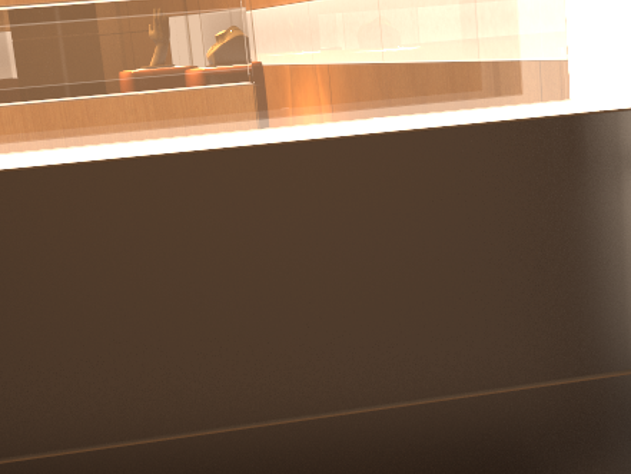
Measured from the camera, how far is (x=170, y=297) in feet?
7.63

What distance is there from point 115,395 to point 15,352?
19cm

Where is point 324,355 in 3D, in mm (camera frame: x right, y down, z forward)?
(17, 224, 2384)

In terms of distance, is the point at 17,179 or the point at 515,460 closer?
the point at 17,179

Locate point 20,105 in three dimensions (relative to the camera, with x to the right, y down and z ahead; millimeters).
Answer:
(-504, -224, 2249)

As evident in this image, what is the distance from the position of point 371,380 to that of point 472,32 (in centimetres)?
68

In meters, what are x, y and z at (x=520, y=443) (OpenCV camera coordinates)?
(0.40, 0.41, 2.47)

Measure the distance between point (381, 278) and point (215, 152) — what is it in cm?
39

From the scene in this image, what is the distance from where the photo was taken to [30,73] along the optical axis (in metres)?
2.24

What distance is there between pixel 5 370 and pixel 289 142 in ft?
2.14

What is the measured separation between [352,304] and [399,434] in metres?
0.28

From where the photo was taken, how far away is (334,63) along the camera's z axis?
231cm

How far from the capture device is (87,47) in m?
2.25

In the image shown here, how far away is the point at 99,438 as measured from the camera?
2.34 meters

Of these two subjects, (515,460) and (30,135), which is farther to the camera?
(515,460)

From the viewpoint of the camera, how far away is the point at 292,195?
2332mm

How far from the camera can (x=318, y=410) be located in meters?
2.40

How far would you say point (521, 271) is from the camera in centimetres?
242

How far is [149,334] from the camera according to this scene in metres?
2.33

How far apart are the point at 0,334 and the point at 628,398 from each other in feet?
3.96
